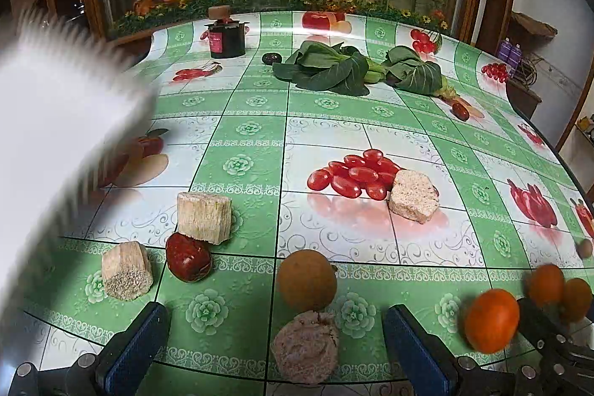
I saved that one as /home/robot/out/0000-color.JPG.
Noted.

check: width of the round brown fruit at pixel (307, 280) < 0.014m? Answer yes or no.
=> No
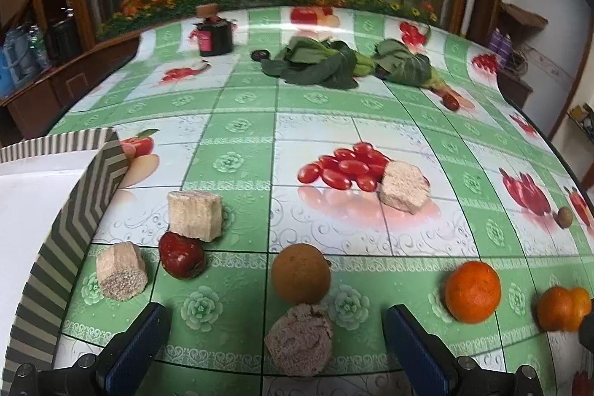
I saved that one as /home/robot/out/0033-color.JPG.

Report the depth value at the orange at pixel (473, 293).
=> 0.096m
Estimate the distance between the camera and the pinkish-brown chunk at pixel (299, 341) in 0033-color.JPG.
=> 0.094m
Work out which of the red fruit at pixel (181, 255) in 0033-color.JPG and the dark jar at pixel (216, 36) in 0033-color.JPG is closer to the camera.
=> The red fruit
